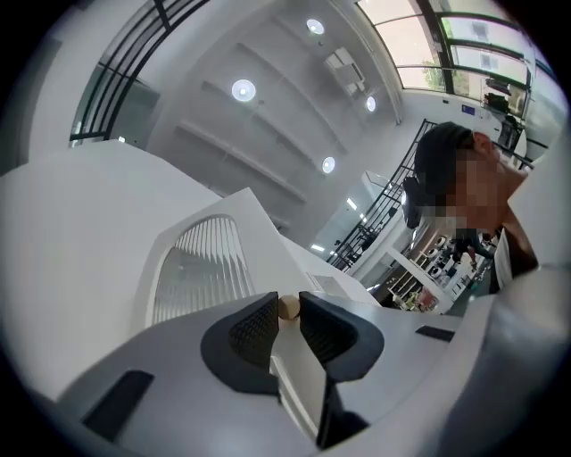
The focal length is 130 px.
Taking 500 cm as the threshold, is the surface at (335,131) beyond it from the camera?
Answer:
no
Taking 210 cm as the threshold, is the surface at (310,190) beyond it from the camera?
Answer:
yes
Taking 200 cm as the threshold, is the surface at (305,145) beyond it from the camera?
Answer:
yes
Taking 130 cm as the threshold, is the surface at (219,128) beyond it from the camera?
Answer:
yes
